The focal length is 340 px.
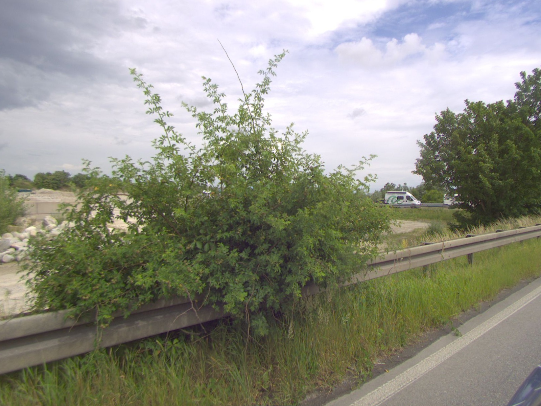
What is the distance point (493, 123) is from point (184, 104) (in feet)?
71.1

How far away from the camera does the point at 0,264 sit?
48.9 feet

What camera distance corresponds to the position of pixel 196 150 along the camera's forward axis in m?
2.74

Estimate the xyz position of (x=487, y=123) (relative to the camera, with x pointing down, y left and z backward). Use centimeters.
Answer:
(-458, -1311, -1992)

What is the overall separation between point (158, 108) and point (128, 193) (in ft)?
2.48

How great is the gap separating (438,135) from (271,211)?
21.7 meters

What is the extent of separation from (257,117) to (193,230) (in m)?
1.23

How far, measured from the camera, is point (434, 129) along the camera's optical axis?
21.1 m

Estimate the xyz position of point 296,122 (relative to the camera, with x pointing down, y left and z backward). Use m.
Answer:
(-0.73, -0.24, -3.13)

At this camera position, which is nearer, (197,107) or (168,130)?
(168,130)

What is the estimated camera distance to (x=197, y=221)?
2.76m

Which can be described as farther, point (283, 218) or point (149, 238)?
point (149, 238)

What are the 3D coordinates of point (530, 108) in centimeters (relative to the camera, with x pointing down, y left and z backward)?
(-535, -1529, -1929)

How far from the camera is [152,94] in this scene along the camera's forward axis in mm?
2665

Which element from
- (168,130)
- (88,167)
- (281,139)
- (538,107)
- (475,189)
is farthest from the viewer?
(475,189)

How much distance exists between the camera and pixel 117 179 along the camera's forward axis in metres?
2.69

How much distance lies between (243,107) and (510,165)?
71.3 feet

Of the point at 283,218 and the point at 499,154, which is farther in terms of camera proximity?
the point at 499,154

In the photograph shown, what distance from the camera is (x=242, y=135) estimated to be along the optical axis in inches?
137

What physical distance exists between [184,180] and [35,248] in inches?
43.1

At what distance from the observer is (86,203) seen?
8.35 feet

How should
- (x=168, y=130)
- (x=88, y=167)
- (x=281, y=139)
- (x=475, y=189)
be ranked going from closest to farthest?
(x=88, y=167)
(x=168, y=130)
(x=281, y=139)
(x=475, y=189)

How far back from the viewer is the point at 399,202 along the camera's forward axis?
168 ft
